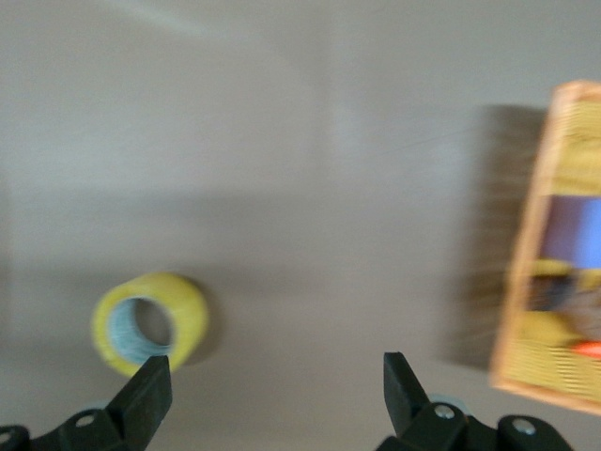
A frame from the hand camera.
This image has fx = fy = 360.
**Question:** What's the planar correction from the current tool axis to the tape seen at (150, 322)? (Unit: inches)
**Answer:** 6.6 inches to the left, 3.3 inches down

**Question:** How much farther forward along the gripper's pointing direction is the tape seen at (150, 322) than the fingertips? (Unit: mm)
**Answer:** approx. 258 millimetres

